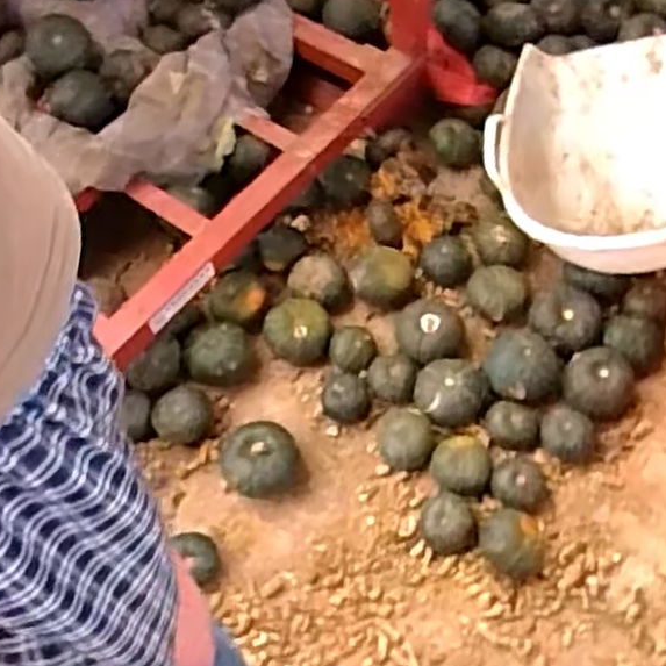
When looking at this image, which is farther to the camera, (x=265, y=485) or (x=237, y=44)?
(x=237, y=44)

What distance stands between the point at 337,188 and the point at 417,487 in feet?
1.784

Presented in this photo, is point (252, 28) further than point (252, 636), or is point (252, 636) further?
point (252, 28)

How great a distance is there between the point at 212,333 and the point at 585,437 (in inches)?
23.02

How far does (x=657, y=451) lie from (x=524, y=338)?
256mm

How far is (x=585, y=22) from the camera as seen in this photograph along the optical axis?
4.826 feet

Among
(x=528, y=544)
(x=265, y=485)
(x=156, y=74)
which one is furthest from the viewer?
(x=156, y=74)

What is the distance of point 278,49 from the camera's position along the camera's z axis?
1562 mm

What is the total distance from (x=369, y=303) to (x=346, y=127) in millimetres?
292

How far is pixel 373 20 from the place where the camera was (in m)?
1.540

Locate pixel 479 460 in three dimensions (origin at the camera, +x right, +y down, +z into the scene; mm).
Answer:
(210, 183, 1232)

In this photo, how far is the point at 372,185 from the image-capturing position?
1.480m

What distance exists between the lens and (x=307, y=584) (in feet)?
3.994

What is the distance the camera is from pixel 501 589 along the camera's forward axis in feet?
3.880

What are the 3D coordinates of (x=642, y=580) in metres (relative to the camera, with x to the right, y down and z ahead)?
(0.425, 0.340, 1.174)

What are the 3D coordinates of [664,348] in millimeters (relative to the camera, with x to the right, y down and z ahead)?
(519, 24, 1339)

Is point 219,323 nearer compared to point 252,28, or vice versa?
point 219,323

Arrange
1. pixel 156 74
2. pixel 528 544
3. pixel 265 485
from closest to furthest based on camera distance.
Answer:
pixel 528 544 → pixel 265 485 → pixel 156 74

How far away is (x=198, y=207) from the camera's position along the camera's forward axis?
143.7 centimetres

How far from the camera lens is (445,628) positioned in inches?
46.03

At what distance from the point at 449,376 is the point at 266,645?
1.516ft

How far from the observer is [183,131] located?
4.496 ft

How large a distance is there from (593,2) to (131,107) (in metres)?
0.794
